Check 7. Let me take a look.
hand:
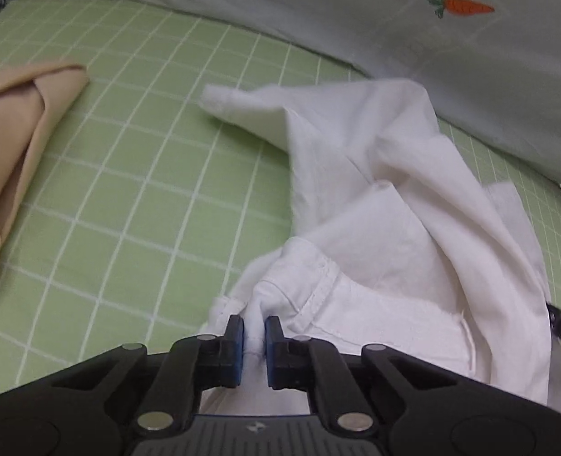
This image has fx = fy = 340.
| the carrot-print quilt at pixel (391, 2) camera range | 27.1 centimetres. |
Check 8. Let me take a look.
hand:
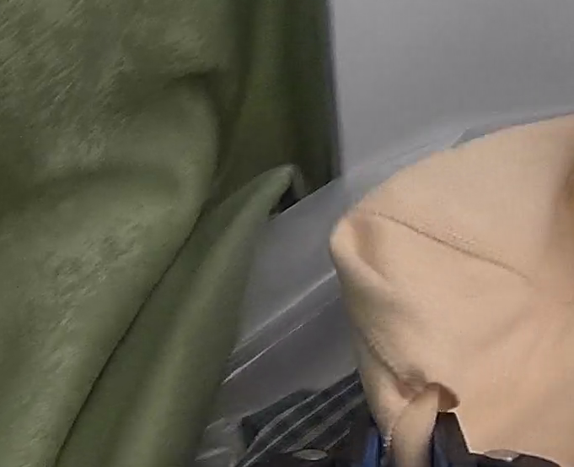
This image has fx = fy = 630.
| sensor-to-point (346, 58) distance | 31.9 centimetres. |
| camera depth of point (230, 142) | 38.1 centimetres. |
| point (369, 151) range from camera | 36.0 centimetres. |
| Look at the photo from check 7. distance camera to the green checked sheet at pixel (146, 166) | 24.6 centimetres. |
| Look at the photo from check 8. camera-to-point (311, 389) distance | 28.3 centimetres. |
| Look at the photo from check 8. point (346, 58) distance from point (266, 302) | 13.4 centimetres. |
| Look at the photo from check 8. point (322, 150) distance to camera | 35.9 centimetres. |
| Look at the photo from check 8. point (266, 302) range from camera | 32.2 centimetres. |
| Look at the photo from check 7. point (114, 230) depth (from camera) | 21.7 centimetres. |
